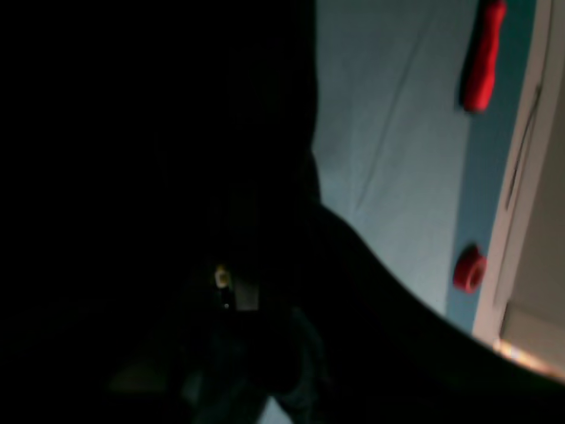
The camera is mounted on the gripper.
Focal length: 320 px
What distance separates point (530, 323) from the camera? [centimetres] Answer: Around 48.9 centimetres.
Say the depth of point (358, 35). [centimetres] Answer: It's about 16.9 centimetres away.
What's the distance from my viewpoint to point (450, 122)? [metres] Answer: 0.251 metres, roughly.
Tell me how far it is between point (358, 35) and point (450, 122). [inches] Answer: Somewhere around 4.8 inches.
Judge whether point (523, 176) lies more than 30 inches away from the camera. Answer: No
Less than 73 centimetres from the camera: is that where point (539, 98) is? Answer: Yes
